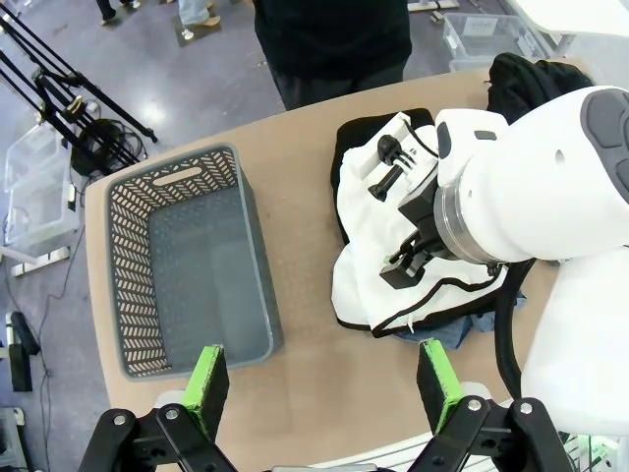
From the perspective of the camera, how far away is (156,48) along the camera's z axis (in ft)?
6.180

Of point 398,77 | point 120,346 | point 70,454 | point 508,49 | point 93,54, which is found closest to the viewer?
point 120,346

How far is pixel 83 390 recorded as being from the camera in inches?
52.38

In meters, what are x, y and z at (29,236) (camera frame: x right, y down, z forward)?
(-1.527, -0.005, 1.483)

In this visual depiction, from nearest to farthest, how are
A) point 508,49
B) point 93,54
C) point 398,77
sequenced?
point 398,77
point 508,49
point 93,54

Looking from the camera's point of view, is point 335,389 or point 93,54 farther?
point 93,54

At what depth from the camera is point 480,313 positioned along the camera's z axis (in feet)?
1.501

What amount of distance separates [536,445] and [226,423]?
53.0cm

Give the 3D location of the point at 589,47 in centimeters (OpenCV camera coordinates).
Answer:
(154.4, -106.1, 133.2)

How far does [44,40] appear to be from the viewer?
2135mm

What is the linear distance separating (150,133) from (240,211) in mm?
1309

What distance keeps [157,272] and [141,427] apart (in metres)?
0.529

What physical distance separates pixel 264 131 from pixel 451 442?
61.2cm

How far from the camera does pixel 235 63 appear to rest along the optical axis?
175.9 centimetres

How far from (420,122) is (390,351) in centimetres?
35.4

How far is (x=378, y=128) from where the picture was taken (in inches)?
21.27

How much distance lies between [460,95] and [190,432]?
2.279 ft

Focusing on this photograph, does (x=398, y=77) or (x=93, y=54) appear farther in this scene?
(x=93, y=54)

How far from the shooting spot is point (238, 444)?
0.487 metres

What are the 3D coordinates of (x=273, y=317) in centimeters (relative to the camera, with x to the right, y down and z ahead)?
(-5.3, 10.6, 46.5)

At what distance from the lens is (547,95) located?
0.436m

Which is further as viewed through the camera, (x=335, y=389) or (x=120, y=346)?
(x=335, y=389)

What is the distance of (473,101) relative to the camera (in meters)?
0.602
